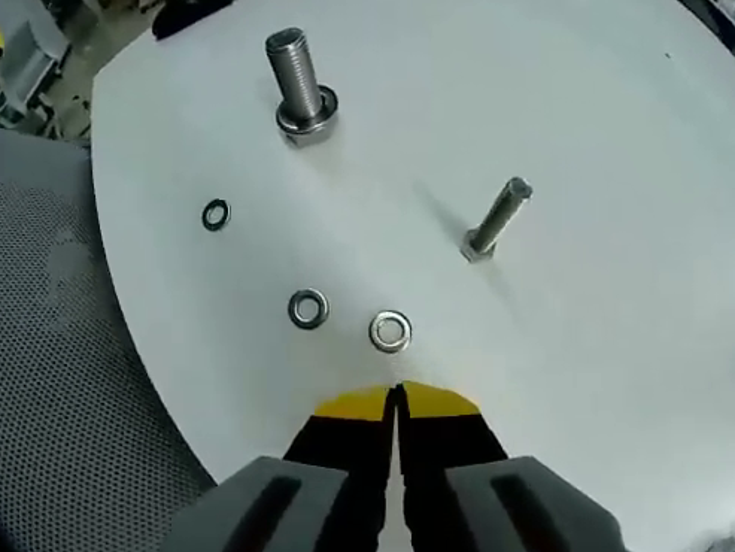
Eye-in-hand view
Camera distance of the point at <231, 352>? Answer: 5.8in
how far is it the point at <339, 234> to the point at <434, 339> Answer: 2.7in
Find the difference in distance from the camera, the point at <449, 102> versus the point at <428, 309>. Answer: 1.0in
